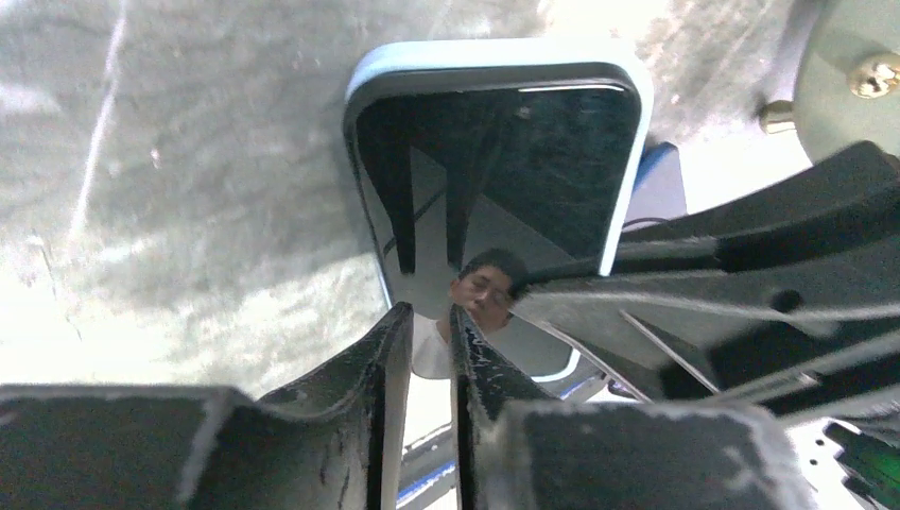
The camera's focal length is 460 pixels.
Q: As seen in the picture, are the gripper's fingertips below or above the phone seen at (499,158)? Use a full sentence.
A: In the picture, the gripper's fingertips are below the phone seen at (499,158).
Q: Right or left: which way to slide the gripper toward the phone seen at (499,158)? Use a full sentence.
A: Measured against the claw, the phone seen at (499,158) lies right.
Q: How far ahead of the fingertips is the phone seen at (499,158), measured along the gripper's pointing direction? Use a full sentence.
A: The along-axis distance from the fingertips to the phone seen at (499,158) works out to 1.6 cm.
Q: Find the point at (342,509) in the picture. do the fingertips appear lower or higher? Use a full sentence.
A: In the picture, the fingertips appear higher than the point at (342,509).
